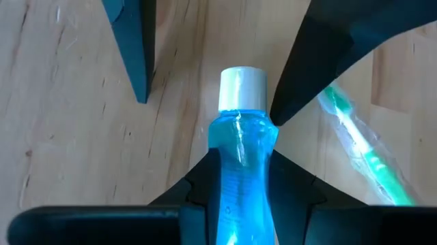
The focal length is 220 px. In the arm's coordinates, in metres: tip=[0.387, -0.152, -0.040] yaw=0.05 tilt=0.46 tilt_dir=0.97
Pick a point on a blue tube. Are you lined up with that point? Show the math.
Blue tube: pixel (239, 178)
Going straight down, the gripper lands at: (240, 162)
Gap right in the picture ≈ -0.007 m
Gap up in the picture ≈ -0.003 m
Picture right, in the arm's axes = (cos(yaw), sin(yaw)) = (cos(0.05), sin(0.05)) = (0.999, 0.050)
Picture up, in the arm's axes = (-sin(yaw), cos(yaw)) = (-0.050, 0.999)
Move = gap right · picture right + gap up · picture up = -0.007 · (0.999, 0.050) + (-0.003) · (-0.050, 0.999) = (-0.007, -0.003) m
Goal = tip + move = (0.387, -0.152) + (-0.007, -0.003) = (0.380, -0.155) m
Length of the move = √((-0.007)² + (-0.003)²) = 0.008 m
Lined up (within 0.02 m)? 0.008 < 0.02, so yes
